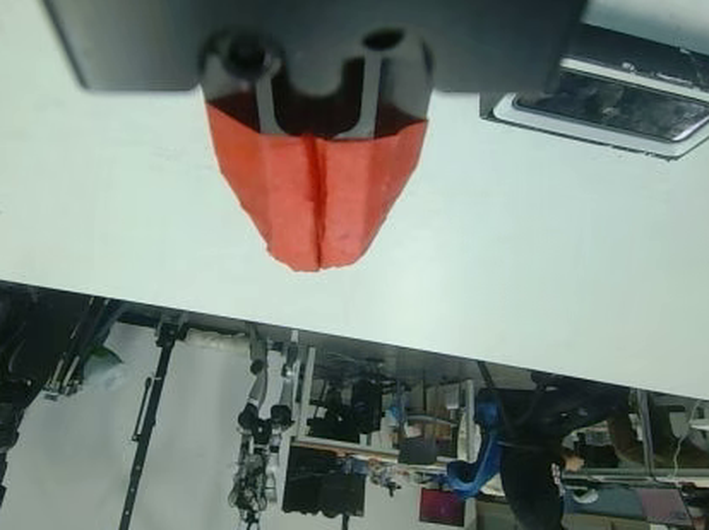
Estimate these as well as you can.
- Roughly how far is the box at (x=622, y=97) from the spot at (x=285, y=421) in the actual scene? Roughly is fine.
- 3.1 meters
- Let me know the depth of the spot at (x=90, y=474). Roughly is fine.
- 2.9 meters
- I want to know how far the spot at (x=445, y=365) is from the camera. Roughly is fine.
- 3.6 meters
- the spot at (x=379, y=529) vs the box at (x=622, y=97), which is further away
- The spot at (x=379, y=529)
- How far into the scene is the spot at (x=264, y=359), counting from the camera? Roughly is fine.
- 3.3 meters
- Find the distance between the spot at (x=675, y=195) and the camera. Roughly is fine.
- 0.3 meters
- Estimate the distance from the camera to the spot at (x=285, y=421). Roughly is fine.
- 3.2 meters
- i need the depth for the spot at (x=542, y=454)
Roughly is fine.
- 2.9 meters
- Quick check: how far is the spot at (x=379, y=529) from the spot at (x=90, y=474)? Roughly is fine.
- 2.2 meters
